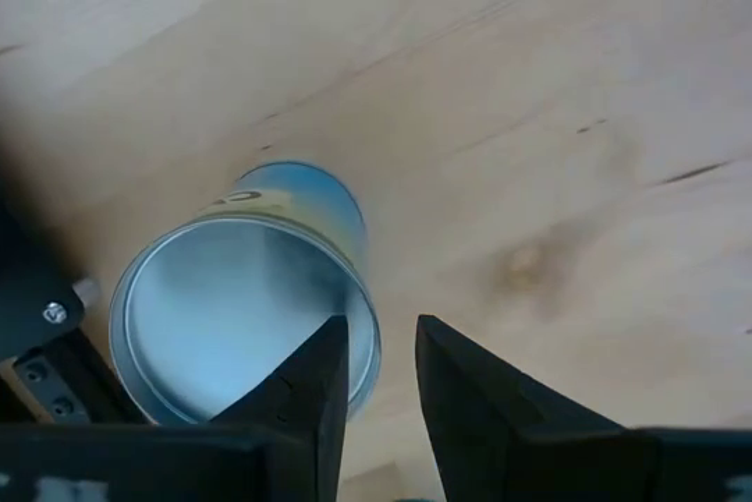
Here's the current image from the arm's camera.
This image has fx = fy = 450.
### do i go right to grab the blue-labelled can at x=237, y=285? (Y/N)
N.

